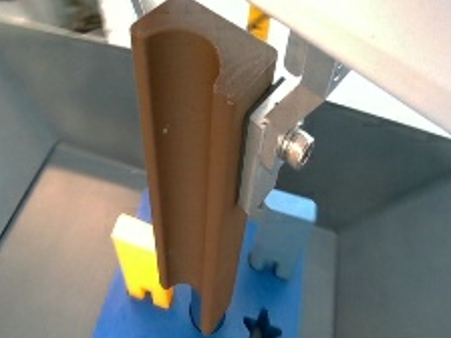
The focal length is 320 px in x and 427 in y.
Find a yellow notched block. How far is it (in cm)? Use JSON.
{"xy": [131, 238], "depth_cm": 30.2}
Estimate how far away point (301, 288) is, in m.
0.391
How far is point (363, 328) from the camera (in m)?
0.384
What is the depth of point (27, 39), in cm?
47.2
